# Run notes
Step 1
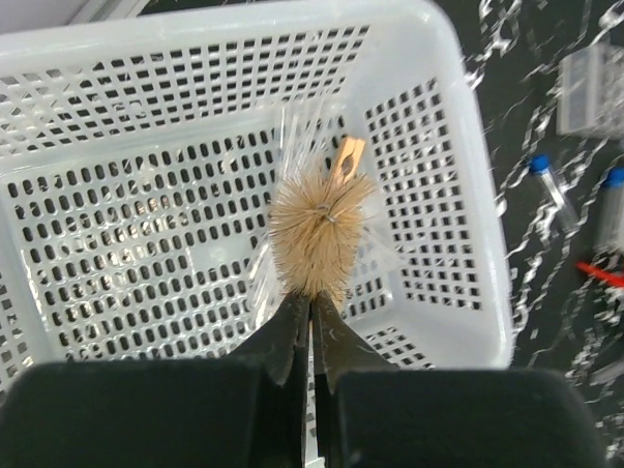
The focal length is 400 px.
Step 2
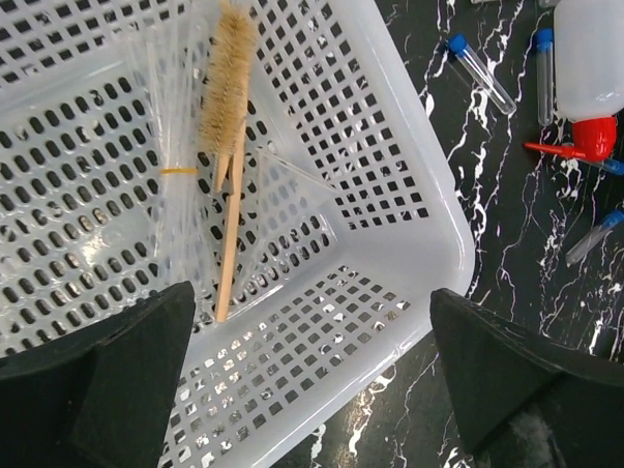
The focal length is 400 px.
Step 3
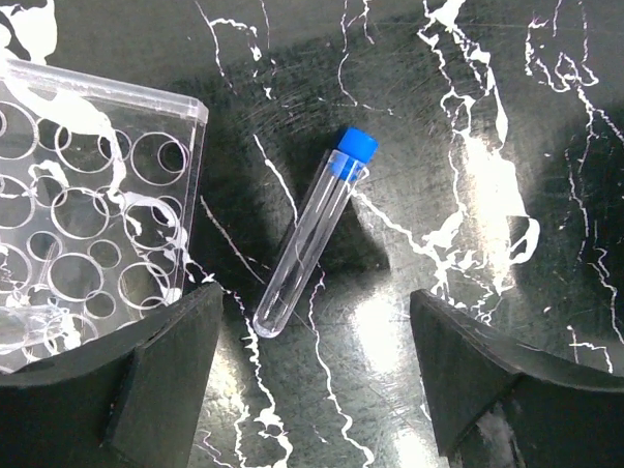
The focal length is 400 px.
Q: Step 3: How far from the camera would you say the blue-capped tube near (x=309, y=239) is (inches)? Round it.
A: 6
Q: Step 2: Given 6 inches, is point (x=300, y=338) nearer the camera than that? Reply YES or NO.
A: NO
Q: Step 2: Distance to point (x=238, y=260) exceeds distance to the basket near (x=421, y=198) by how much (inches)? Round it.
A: 2
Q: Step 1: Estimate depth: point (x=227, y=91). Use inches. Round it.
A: 11
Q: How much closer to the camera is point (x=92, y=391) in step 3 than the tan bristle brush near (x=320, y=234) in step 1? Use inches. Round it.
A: 3
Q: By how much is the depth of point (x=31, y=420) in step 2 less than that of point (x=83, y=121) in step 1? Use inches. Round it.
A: 8
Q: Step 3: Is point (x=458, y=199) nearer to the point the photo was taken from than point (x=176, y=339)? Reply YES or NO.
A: NO
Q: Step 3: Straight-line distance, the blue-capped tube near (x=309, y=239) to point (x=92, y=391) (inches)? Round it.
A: 4
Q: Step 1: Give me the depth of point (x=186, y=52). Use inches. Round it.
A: 9
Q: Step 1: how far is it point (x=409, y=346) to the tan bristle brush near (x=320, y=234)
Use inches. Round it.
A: 8
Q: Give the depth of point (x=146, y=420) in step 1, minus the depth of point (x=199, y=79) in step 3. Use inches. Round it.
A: -4
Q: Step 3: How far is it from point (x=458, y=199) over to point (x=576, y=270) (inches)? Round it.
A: 3
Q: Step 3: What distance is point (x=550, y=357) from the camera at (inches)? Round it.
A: 3
